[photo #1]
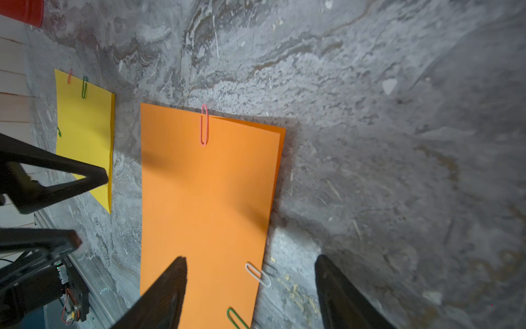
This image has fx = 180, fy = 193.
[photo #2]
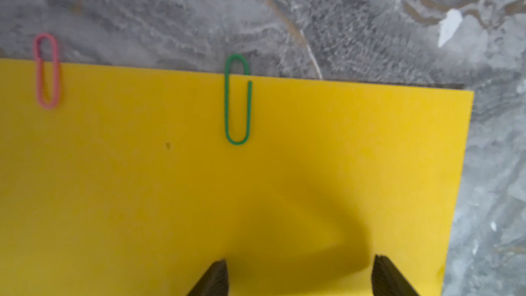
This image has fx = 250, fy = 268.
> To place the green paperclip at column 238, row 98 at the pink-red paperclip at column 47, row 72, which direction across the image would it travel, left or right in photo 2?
Left.
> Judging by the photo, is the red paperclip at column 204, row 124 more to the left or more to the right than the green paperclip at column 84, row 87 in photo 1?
Right.
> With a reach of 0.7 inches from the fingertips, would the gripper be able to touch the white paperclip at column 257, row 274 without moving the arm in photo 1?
No.
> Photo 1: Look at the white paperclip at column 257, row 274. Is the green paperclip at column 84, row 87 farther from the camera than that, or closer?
Farther.
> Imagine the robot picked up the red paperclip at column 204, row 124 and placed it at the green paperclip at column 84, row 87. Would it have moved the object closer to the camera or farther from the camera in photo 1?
Farther.
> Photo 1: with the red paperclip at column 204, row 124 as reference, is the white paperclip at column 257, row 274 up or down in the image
Down.
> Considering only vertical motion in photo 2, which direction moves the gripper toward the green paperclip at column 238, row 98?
Up.
